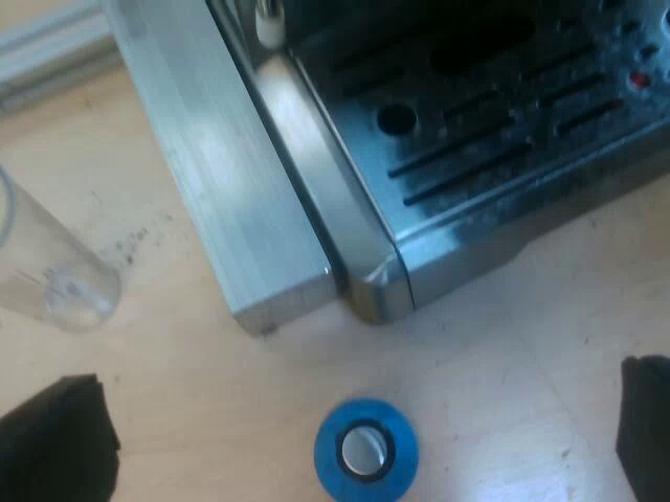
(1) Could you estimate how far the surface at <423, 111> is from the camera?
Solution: 306 millimetres
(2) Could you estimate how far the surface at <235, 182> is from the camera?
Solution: 307 millimetres
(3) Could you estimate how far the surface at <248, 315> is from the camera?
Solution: 296 millimetres
